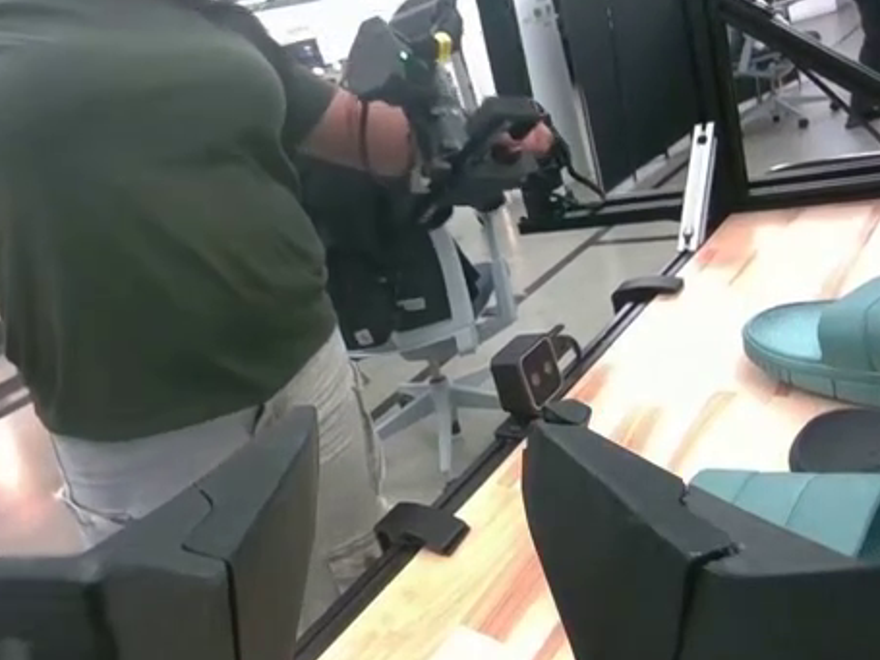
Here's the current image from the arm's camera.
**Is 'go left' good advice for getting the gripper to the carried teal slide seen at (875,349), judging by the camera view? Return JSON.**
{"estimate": "no"}

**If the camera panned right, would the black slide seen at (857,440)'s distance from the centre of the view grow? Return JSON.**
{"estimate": "no"}

